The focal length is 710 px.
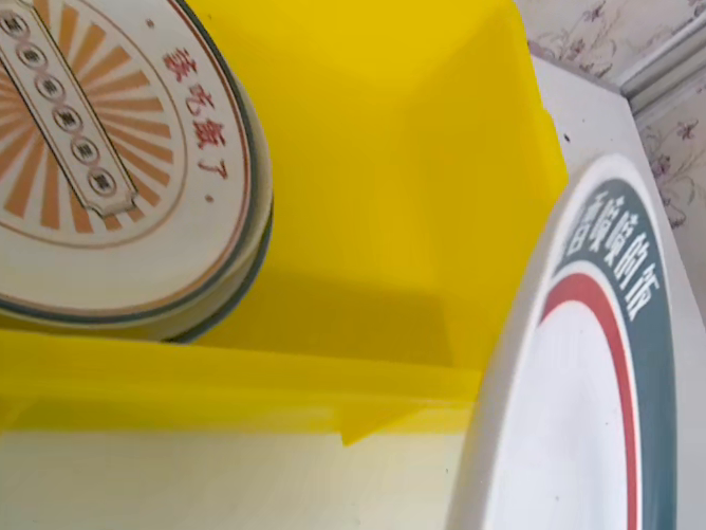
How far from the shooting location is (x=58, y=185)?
28.1 cm

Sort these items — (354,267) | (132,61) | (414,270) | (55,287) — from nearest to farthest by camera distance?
1. (55,287)
2. (132,61)
3. (354,267)
4. (414,270)

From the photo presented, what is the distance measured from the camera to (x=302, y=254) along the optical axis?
0.380 meters

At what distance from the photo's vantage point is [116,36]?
0.330 metres

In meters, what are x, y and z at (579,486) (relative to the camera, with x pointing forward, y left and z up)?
(0.169, -0.057, -0.052)

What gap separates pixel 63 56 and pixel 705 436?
1.748 ft

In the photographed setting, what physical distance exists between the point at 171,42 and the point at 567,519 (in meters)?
0.273

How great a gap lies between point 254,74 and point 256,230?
0.119 meters

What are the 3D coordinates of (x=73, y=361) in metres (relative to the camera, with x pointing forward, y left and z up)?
(0.194, 0.072, -0.024)

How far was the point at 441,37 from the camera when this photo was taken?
443 millimetres

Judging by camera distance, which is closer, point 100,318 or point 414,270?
point 100,318

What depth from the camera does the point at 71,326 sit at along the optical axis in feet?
0.818

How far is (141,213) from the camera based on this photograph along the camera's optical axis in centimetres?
30.3

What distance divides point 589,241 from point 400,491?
0.777ft

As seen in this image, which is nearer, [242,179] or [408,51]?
[242,179]

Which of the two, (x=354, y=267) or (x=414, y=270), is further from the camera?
(x=414, y=270)

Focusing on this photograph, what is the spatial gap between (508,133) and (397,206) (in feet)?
0.258

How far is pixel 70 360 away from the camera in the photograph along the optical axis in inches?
7.64

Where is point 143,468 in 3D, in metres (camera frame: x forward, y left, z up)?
(0.288, 0.082, -0.076)

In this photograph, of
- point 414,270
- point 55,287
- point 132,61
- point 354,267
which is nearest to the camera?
point 55,287

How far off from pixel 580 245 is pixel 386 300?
0.864 ft

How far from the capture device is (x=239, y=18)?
41.1cm

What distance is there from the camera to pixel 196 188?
32.4cm
